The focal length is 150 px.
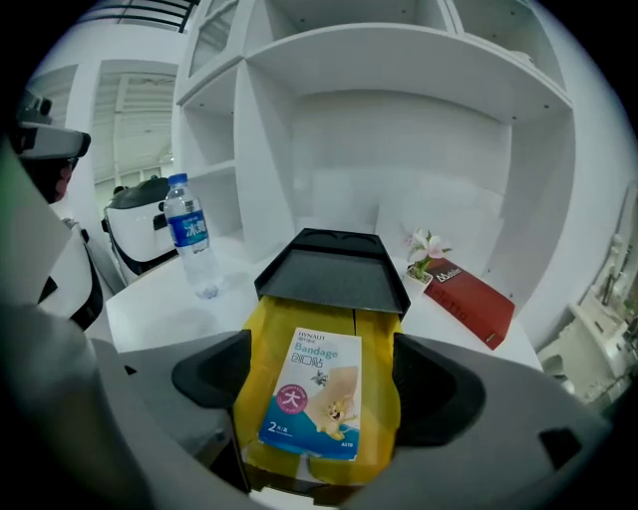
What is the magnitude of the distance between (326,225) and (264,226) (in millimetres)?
239

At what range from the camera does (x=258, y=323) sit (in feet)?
0.612

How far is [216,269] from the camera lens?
10.22 inches

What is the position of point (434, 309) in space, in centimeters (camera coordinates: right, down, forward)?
(22.7, 10.6, 24.9)

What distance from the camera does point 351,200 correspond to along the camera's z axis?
19.89 inches

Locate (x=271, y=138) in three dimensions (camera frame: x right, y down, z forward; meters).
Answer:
(-0.126, -0.306, 0.322)

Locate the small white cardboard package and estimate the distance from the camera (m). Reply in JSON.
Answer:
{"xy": [314, 392], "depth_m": 0.123}

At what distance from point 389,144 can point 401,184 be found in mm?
131

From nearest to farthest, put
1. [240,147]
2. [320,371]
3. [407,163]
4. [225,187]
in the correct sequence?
1. [320,371]
2. [240,147]
3. [407,163]
4. [225,187]

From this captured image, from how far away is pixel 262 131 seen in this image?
28.8 centimetres

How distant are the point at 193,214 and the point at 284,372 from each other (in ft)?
0.843

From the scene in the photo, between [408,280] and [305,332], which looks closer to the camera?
[305,332]

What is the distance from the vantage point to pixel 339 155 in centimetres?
44.8

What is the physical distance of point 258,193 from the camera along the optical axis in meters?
0.340

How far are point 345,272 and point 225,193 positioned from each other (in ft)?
1.783

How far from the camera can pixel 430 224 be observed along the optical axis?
0.379 m

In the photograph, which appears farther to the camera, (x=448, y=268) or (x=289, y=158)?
(x=289, y=158)

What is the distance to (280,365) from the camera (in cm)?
15.9

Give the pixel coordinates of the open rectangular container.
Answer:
(381, 403)
